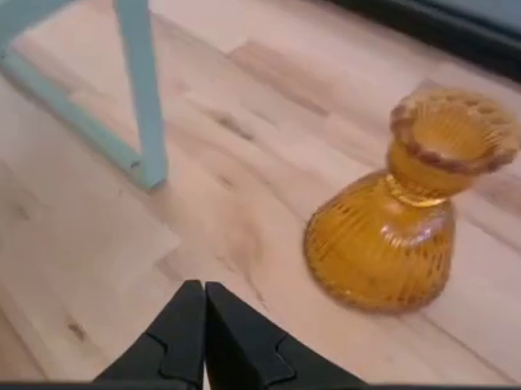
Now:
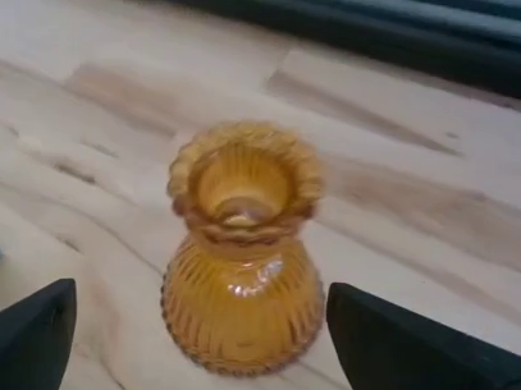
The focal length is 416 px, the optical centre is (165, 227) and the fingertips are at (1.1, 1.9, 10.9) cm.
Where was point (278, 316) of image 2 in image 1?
[416, 263]
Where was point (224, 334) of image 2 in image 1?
[361, 269]
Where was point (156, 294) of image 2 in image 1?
[298, 235]
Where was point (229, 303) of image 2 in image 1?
[375, 242]
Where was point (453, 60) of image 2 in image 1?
out of view
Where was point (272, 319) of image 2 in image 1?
[411, 263]
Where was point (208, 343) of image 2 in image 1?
[347, 275]
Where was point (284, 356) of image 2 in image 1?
[407, 302]
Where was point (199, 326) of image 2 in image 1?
[344, 259]
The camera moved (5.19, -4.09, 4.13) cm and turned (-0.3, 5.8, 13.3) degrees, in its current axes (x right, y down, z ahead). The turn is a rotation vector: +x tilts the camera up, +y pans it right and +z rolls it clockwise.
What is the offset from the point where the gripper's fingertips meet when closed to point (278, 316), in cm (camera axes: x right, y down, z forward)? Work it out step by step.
In image 1: (416, 263)
Lens distortion: small
With the camera's turn undone = (416, 263) rotated by (0.3, -5.8, -13.3) degrees = (363, 208)
Shift in y = 208 - 316 = -108 px
Pixels from centre = 208 - 227 = -19 px
Depth = (focal length * move down - pixels from centre * move ahead) / shift = (416 * (-4.09) - (-19) * 4.13) / (-108) = (-1701.44 - (-78.47)) / (-108) = -1622.97 / (-108) = 15.0 cm
Right of the camera = (x - centre x) * depth / focal length = (278 - 165) * 15.0 / 416 = 4.1 cm
Down from the camera = (y - centre y) * depth / focal length = (316 - 227) * 15.0 / 416 = 3.2 cm
Offset = (right, down, depth) - fingertips = (4.1, 3.2, 15.0) - (1.1, 1.9, 10.9) = (3.0, 1.3, 4.1) cm
Between the fingers? no
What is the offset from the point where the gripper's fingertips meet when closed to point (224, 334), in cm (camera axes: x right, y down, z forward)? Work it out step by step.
In image 1: (361, 269)
Lens distortion: small
With the camera's turn undone = (361, 269) rotated by (0.3, -5.8, -13.3) degrees = (316, 226)
Shift in y = 226 - 334 = -108 px
Pixels from centre = 226 - 227 = -1 px
Depth = (focal length * move down - pixels from centre * move ahead) / shift = (416 * (-4.09) - (-1) * 4.13) / (-108) = (-1701.44 - (-4.13)) / (-108) = -1697.31 / (-108) = 15.7 cm
Right of the camera = (x - centre x) * depth / focal length = (224 - 165) * 15.7 / 416 = 2.2 cm
Down from the camera = (y - centre y) * depth / focal length = (334 - 227) * 15.7 / 416 = 4.0 cm
Offset = (right, down, depth) - fingertips = (2.2, 4.0, 15.7) - (1.1, 1.9, 10.9) = (1.1, 2.1, 4.8) cm
Between the fingers? no
